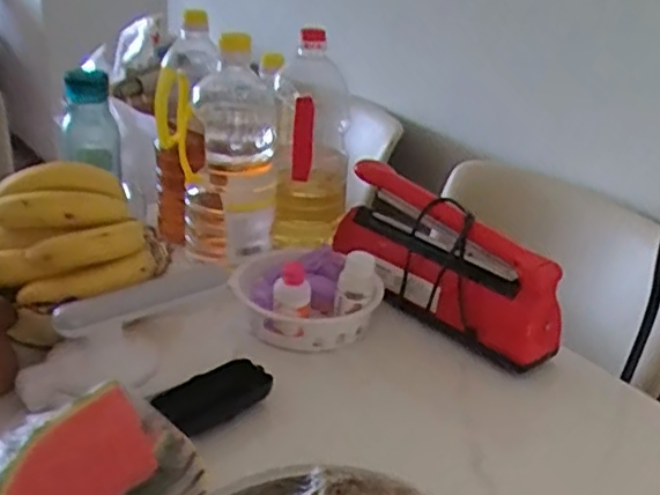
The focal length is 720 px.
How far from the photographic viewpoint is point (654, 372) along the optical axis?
798 mm

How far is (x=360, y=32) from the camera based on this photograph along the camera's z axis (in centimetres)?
147.2

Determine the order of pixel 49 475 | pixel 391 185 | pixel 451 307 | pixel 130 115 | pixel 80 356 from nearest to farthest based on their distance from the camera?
pixel 49 475
pixel 80 356
pixel 451 307
pixel 391 185
pixel 130 115

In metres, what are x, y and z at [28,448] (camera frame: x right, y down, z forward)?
(-0.215, 0.143, 0.514)

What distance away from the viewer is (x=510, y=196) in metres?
0.961

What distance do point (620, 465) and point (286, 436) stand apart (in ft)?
1.070

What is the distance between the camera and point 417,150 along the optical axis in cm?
114.9

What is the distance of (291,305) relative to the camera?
2.317 feet

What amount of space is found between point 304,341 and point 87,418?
248 mm

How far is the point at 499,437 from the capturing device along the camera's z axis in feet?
2.126

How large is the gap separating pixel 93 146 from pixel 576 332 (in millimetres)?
620

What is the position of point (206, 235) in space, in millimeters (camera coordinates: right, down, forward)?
(-145, -14, 846)

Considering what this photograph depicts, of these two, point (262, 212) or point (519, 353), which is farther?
point (262, 212)

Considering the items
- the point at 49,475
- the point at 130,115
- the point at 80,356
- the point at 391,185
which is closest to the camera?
the point at 49,475

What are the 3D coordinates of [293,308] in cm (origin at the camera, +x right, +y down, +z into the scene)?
(-3.6, 6.0, 70.7)

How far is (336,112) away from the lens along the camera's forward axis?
32.03 inches

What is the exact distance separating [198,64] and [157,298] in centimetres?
27.6

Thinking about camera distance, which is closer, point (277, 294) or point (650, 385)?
point (277, 294)

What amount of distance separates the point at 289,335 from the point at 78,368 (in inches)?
7.90

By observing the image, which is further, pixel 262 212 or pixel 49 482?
pixel 262 212

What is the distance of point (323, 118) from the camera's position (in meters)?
0.812

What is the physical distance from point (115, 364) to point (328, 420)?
20.6cm

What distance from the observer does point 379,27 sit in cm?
145.5
